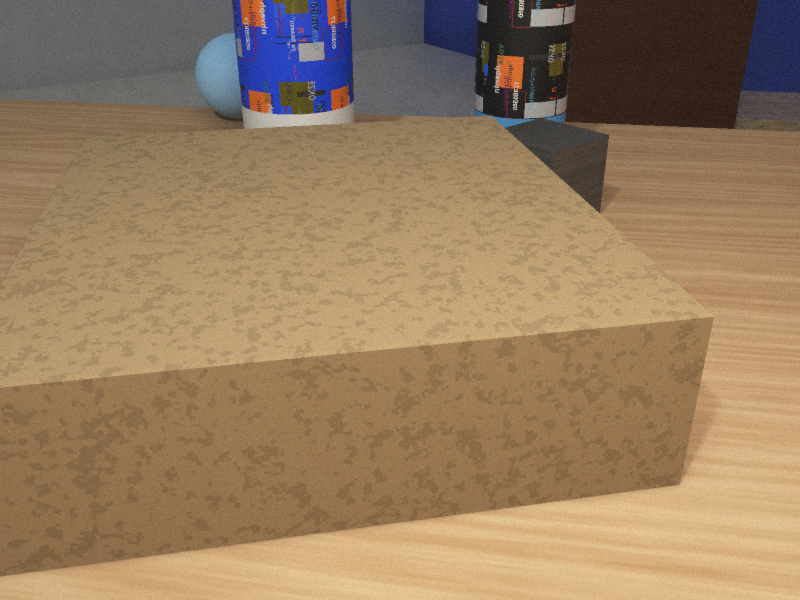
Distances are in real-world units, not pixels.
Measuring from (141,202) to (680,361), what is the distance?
0.669 ft

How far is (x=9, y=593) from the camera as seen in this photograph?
21.8 centimetres

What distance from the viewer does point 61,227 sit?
286mm

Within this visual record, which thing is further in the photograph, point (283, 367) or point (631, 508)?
point (631, 508)

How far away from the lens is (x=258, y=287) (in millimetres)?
243

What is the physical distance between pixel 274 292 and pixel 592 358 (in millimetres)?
95

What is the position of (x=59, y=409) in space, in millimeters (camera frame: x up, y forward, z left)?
(-28, 202, 86)

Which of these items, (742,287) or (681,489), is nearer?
(681,489)

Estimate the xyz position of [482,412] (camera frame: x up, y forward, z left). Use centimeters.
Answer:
(-3.2, 22.7, -2.3)

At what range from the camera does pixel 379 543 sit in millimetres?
234

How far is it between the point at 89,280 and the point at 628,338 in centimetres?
16.3

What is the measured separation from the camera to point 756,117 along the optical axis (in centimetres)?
213.6

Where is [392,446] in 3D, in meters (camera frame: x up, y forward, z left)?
(-0.042, 0.227, 0.002)

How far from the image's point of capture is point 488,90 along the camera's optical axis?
0.502m

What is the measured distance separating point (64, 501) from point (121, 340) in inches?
1.81

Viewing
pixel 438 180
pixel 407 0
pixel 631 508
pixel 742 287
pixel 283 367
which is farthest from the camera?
pixel 407 0

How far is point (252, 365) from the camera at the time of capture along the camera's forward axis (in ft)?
0.678

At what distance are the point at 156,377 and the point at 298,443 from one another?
4.3cm

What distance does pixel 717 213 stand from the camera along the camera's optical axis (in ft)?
1.526

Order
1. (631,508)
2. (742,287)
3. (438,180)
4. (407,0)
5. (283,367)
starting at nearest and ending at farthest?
(283,367), (631,508), (438,180), (742,287), (407,0)

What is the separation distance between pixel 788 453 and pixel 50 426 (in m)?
0.231

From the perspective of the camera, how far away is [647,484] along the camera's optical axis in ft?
0.829

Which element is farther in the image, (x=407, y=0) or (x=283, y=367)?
(x=407, y=0)
